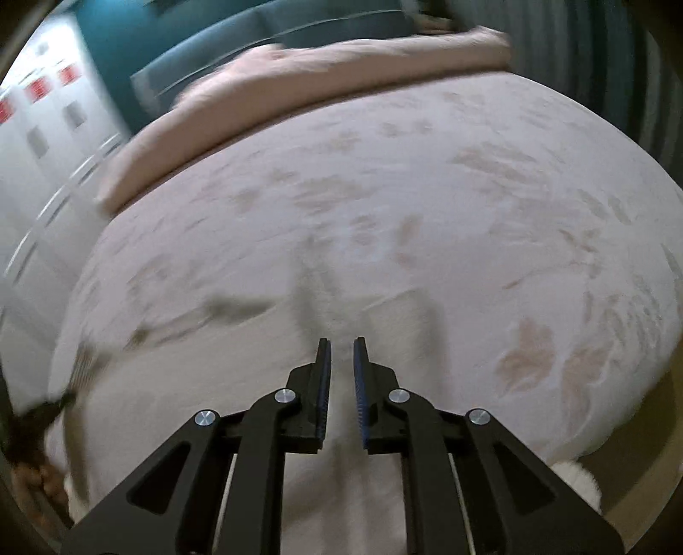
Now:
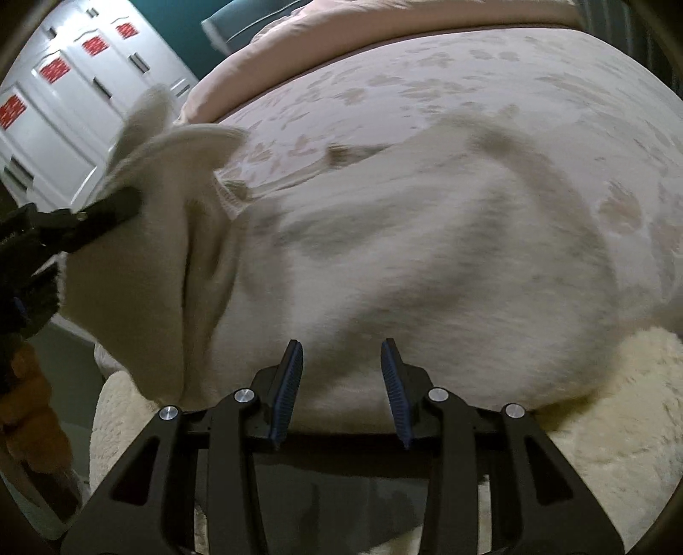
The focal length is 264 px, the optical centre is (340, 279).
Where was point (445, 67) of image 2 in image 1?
[348, 154]
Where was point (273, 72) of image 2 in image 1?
[184, 150]
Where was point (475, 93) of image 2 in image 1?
[373, 199]
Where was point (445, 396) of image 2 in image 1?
on the gripper
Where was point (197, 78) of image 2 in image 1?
[126, 136]
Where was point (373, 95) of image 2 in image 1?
[264, 202]
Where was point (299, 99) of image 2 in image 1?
[199, 193]
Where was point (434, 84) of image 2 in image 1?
[330, 185]
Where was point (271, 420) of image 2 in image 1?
on the gripper
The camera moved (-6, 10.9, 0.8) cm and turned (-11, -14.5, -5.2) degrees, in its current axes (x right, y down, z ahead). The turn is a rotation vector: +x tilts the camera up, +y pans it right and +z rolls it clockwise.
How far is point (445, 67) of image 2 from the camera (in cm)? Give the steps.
Same point in image 1: (348, 154)
Lens distortion: too large to triangulate
Depth: about 32.3 cm
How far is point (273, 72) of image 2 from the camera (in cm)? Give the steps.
Same point in image 1: (184, 150)
Lens distortion: too large to triangulate
Depth: about 62.8 cm
